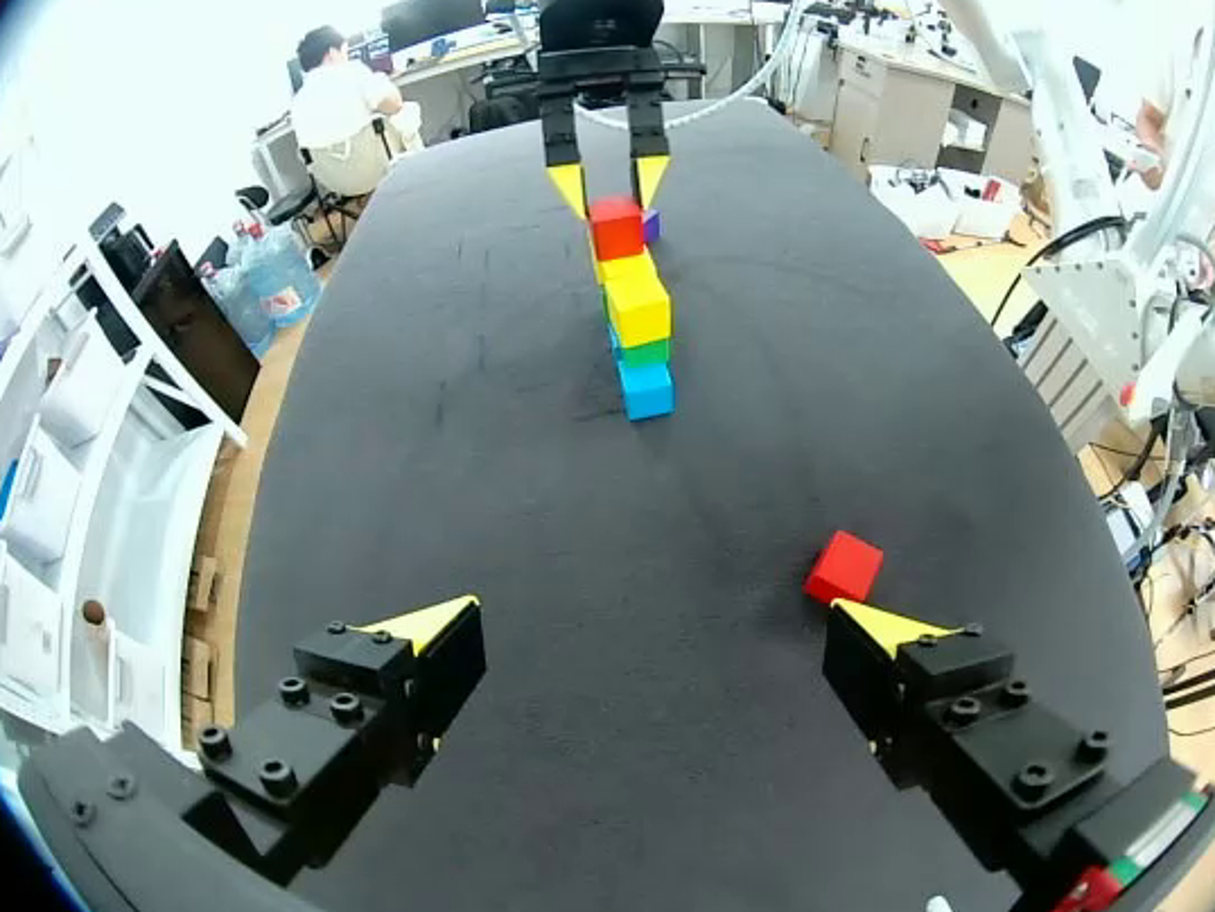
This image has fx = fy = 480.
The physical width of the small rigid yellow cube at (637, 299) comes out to 3 centimetres.
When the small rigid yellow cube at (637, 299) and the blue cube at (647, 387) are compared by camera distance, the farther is the blue cube.
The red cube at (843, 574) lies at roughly 23 centimetres from the camera.
